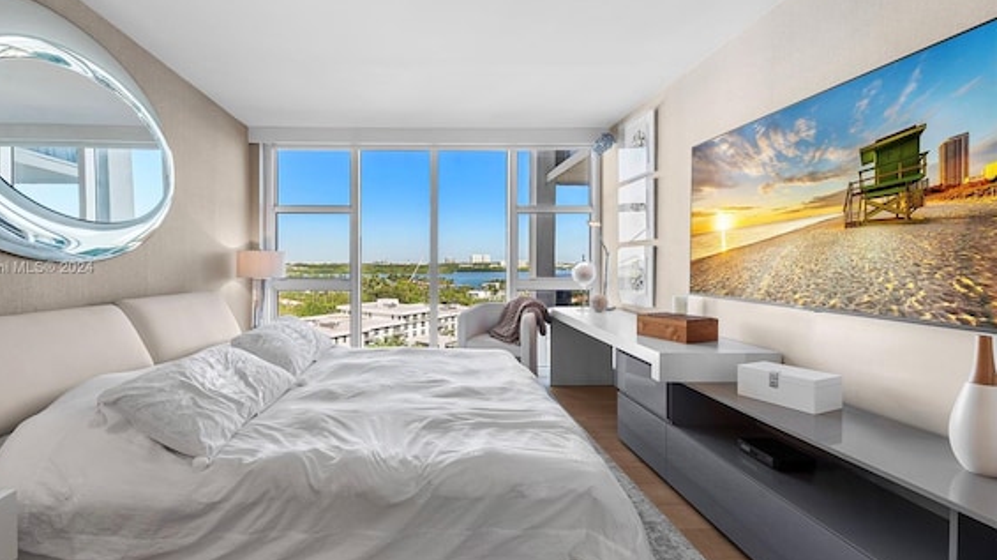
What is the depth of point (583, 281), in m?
4.781
